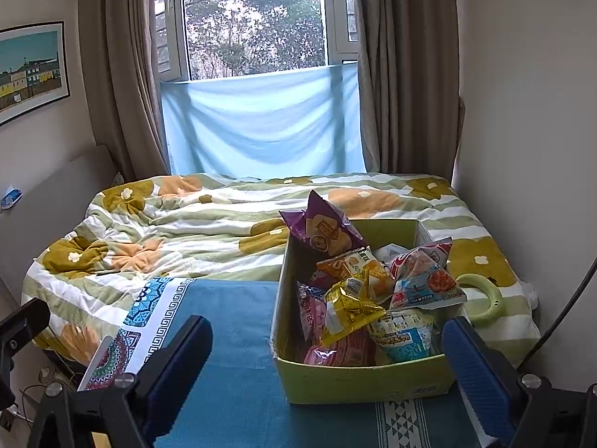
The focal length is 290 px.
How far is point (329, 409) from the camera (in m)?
0.355
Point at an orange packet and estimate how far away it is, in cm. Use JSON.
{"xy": [357, 269], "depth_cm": 42.8}
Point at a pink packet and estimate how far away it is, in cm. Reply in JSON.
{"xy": [339, 351], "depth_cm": 34.7}
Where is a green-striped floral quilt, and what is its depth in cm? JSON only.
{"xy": [212, 220], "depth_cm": 113.7}
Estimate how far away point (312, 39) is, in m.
1.326
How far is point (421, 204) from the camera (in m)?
1.132
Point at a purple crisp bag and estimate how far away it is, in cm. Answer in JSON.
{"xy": [322, 231], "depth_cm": 46.1}
